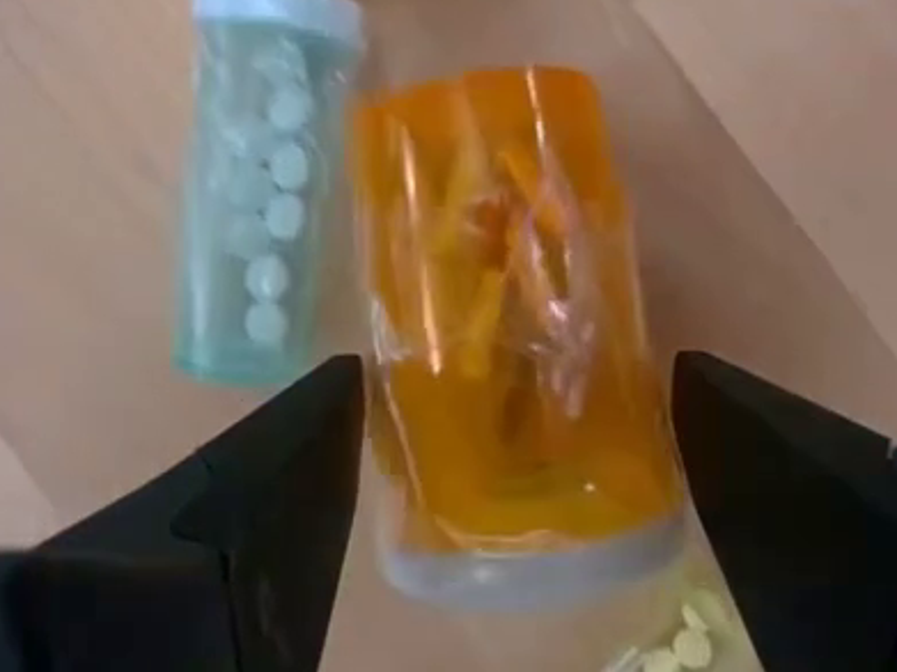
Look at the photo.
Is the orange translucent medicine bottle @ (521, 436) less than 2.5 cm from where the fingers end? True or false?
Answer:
true
